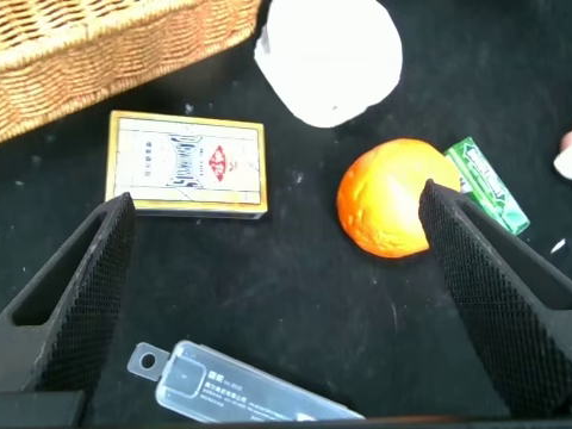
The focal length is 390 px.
far object point (97, 319) vs the translucent case at (243, 387) = translucent case at (243, 387)
far object point (540, 37) vs point (162, 117) = point (540, 37)
far object point (491, 278) vs point (10, 154) = point (10, 154)
far object point (49, 22) vs point (24, 256) = point (49, 22)
true distance the translucent case at (243, 387) to the beige box at (187, 163) (mm) = 134
the beige box at (187, 163) depth (from camera) (mm) = 230
